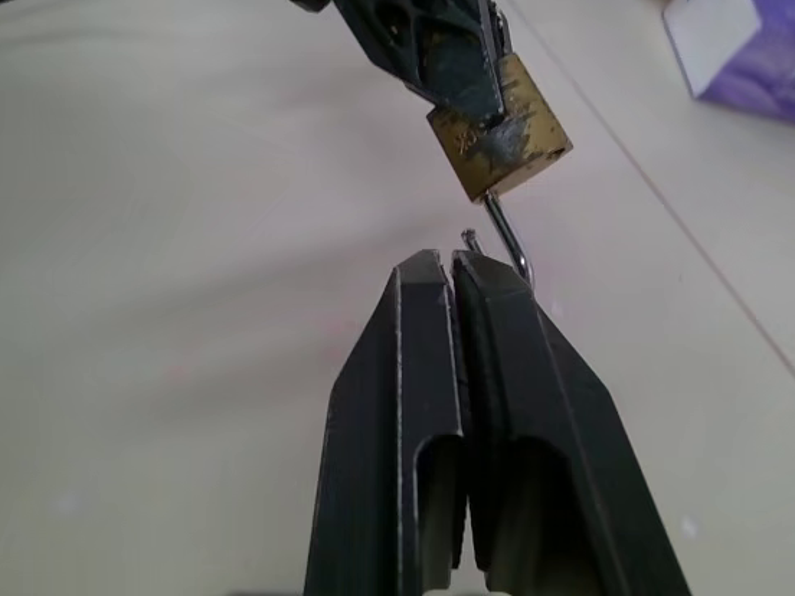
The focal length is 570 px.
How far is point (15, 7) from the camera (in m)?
0.244
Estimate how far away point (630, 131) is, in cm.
32.1
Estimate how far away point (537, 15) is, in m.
0.370
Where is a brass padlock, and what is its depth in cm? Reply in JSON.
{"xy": [494, 160], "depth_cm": 12.3}
